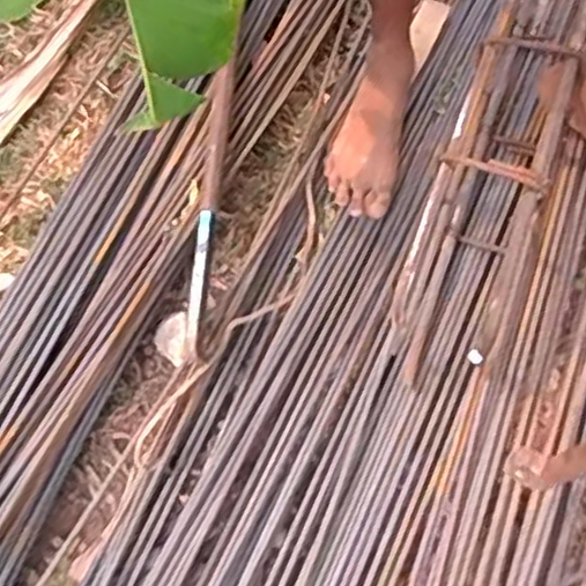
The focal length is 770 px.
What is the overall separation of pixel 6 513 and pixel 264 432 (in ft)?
0.904

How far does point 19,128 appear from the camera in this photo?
1.050 m

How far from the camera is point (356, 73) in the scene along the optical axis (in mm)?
999

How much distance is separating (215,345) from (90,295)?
0.154m

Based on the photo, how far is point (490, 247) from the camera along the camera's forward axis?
945 millimetres

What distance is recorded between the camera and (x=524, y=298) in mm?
931

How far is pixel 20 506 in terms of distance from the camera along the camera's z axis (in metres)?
0.845

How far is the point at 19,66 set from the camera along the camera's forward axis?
1050 mm

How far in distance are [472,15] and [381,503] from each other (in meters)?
0.646

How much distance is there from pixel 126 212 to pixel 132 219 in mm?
12

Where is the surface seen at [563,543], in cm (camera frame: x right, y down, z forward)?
(27.9, 25.0, 84.8)

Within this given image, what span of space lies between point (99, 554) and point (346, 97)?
610mm

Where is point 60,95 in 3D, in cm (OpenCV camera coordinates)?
(-32.7, -28.0, 104.9)

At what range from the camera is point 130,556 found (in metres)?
0.872

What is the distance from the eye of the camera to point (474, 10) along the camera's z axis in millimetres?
1029

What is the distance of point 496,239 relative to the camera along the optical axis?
94.5 centimetres

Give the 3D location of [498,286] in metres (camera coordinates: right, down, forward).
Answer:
(0.248, -0.013, 0.936)

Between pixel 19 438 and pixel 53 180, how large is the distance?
0.344 m
